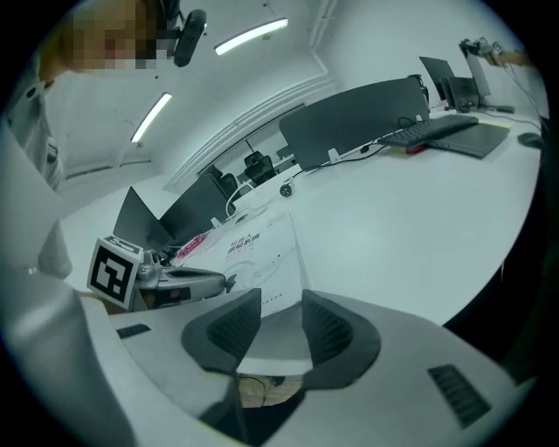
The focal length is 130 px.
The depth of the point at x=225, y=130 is 249.6 cm.
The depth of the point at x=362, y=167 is 33.4 cm.
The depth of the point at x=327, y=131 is 44.8 cm.
